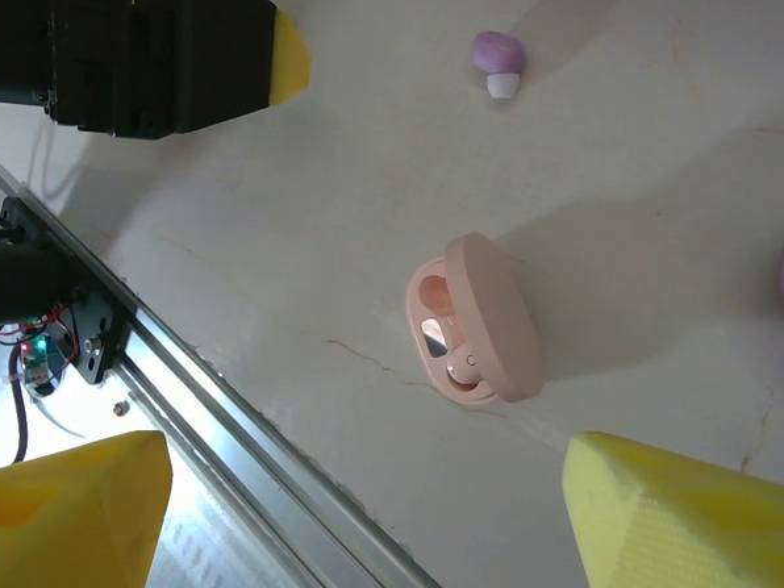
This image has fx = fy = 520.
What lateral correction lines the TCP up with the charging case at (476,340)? right 34 millimetres
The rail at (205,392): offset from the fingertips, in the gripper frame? left 99 millimetres; down 138 millimetres; forward 183 millimetres
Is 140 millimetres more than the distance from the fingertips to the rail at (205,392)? nope
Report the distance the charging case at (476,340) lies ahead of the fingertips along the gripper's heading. 66 millimetres
